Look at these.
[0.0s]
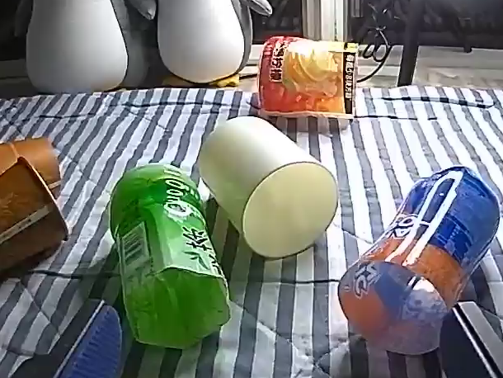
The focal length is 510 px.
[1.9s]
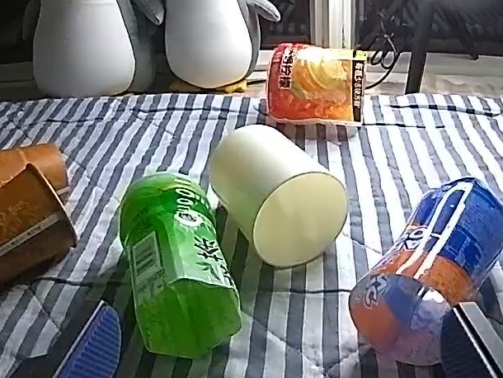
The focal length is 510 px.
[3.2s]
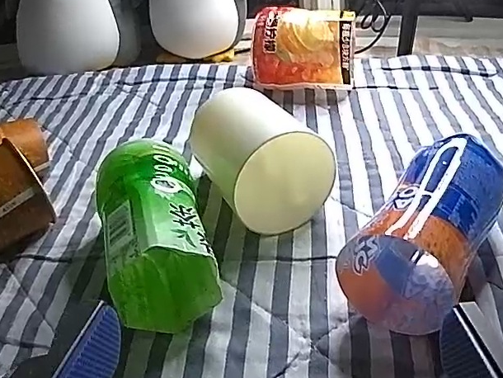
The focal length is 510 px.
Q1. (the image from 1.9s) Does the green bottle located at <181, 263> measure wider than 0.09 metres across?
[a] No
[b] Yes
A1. a

